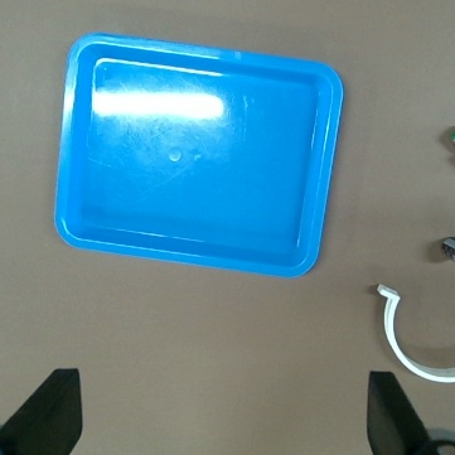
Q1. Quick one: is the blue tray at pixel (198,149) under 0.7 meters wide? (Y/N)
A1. Y

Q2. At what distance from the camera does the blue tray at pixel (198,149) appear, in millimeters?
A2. 620

